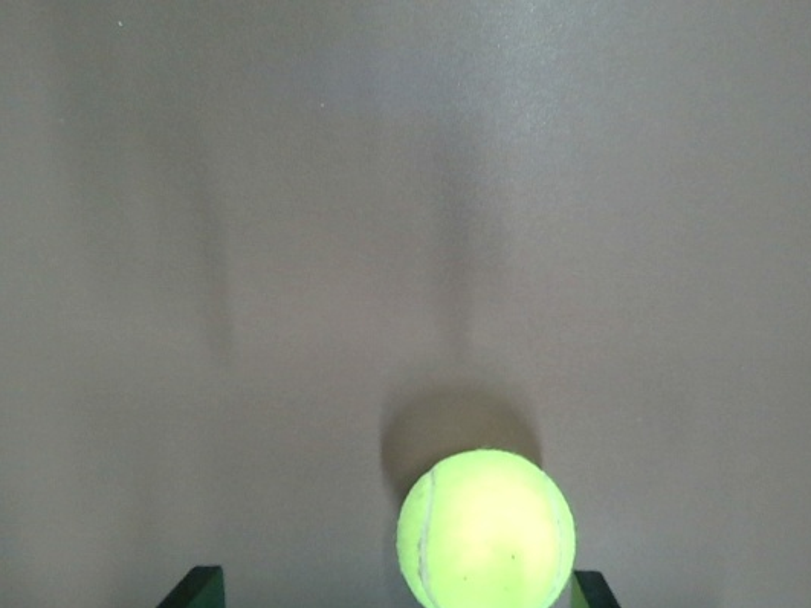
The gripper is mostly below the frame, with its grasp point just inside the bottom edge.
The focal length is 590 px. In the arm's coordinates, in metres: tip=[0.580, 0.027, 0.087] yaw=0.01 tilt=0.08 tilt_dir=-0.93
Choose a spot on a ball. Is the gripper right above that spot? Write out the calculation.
Ball: at (486, 540)
Going straight down, the gripper lands at: (403, 522)
Gap right in the picture ≈ 0.027 m
Gap up in the picture ≈ 0.000 m
Picture right, in the arm's axes = (cos(yaw), sin(yaw)) = (cos(0.01), sin(0.01)) = (1.000, 0.010)
Picture up, in the arm's axes = (-sin(yaw), cos(yaw)) = (-0.010, 1.000)
Move = gap right × picture right + gap up × picture up = 0.027 × (1.000, 0.010) + 0.000 × (-0.010, 1.000) = (0.027, 0.000) m
Goal = tip + move = (0.580, 0.027) + (0.027, 0.000) = (0.607, 0.027) m
Length of the move = √(0.027² + 0.000²) = 0.027 m
Lined up (within 0.02 m)? 0.027 ≥ 0.02, so no
